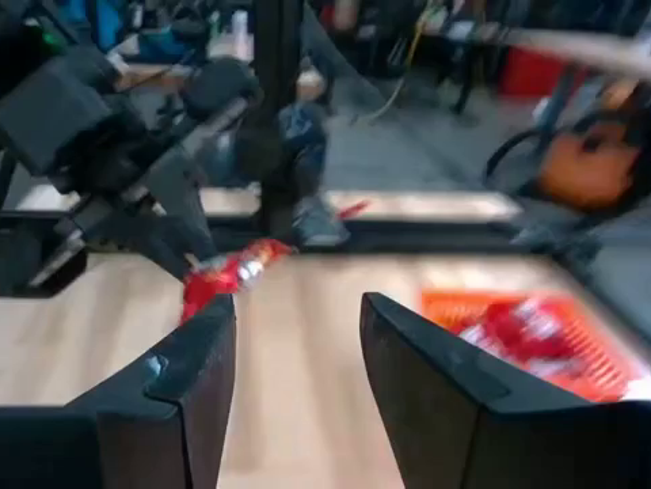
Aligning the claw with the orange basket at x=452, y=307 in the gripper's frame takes 6 inches to the right and 6 inches down.
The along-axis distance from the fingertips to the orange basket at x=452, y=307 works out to 11 inches.
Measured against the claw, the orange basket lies right.
